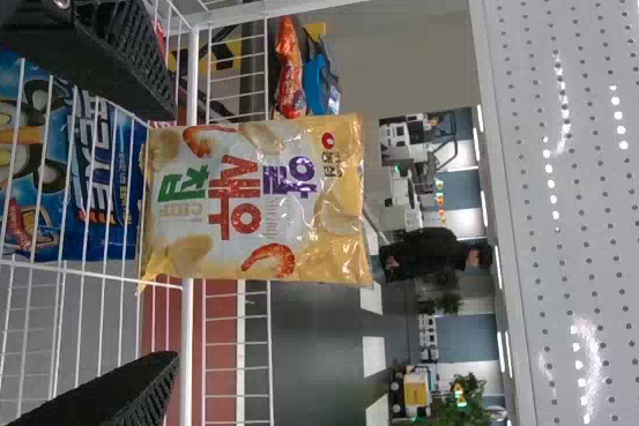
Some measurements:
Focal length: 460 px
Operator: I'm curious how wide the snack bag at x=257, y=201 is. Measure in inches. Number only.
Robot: 8.1
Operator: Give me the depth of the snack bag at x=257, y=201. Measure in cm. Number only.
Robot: 43.2
